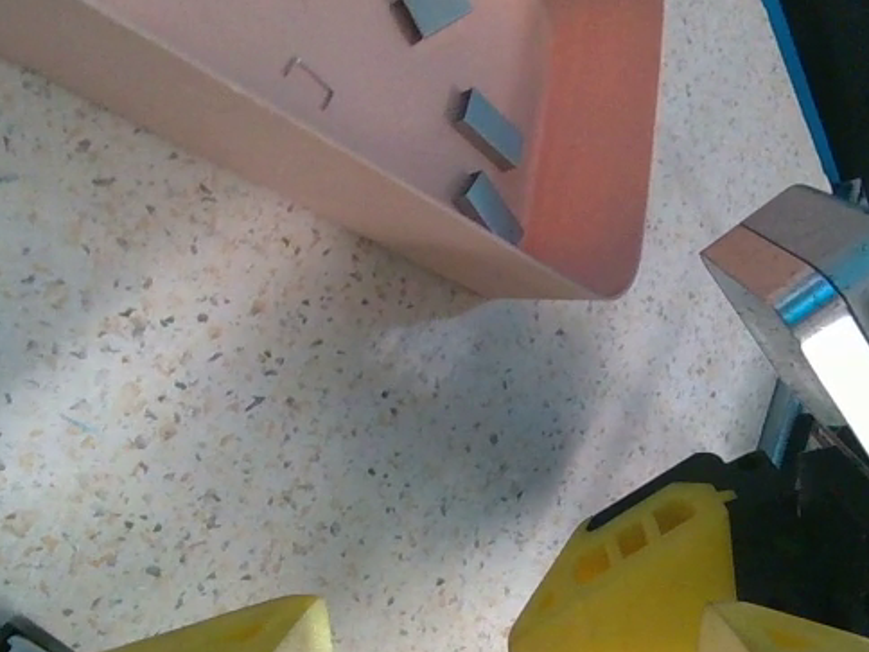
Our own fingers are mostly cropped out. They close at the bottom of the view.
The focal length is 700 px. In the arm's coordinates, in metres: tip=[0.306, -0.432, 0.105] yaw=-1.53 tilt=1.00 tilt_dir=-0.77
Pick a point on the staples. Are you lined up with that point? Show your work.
Staples: pixel (491, 126)
Going straight down, the gripper lands at: (211, 574)
Offset right in the image ≈ 0.075 m
Offset up in the image ≈ 0.131 m
Image right, in the arm's axes = (cos(yaw), sin(yaw)) = (cos(-1.53), sin(-1.53)) = (0.041, -0.999)
Image up, in the arm's axes = (-sin(yaw), cos(yaw)) = (0.999, 0.041)
Move = offset right × image right + offset up × image up = 0.075 × (0.041, -0.999) + 0.131 × (0.999, 0.041) = (0.134, -0.070) m
Target = tip + move = (0.306, -0.432) + (0.134, -0.070) = (0.440, -0.502) m
Distance to move = √(0.134² + (-0.070)²) = 0.151 m
Lined up (within 0.02 m)? 0.151 ≥ 0.02, so no
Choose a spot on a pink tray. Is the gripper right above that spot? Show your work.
Pink tray: pixel (593, 128)
Going straight down, the gripper lands at: (211, 574)
Offset right in the image ≈ 0.113 m
Offset up in the image ≈ 0.141 m
Image right, in the arm's axes = (cos(yaw), sin(yaw)) = (cos(-1.53), sin(-1.53)) = (0.041, -0.999)
Image up, in the arm's axes = (-sin(yaw), cos(yaw)) = (0.999, 0.041)
Move = offset right × image right + offset up × image up = 0.113 × (0.041, -0.999) + 0.141 × (0.999, 0.041) = (0.145, -0.107) m
Target = tip + move = (0.306, -0.432) + (0.145, -0.107) = (0.451, -0.539) m
Distance to move = √(0.145² + (-0.107)²) = 0.180 m
Lined up (within 0.02 m)? 0.180 ≥ 0.02, so no
